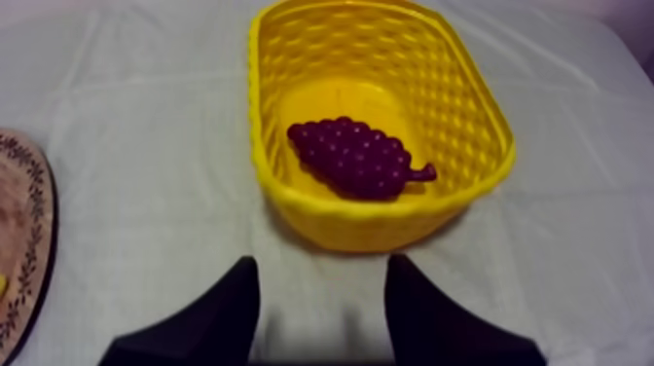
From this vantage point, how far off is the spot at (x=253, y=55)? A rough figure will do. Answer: 25 cm
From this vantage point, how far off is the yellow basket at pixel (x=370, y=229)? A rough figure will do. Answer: 23 cm
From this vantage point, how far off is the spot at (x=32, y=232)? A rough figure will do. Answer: 26 cm
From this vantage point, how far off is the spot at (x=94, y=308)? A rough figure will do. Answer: 25 cm
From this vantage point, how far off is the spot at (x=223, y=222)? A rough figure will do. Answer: 30 cm
